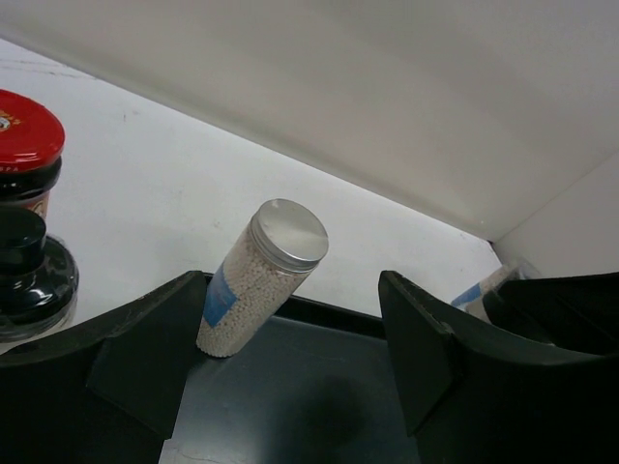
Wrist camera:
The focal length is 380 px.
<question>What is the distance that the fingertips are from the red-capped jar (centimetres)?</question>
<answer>About 18.7 cm.</answer>
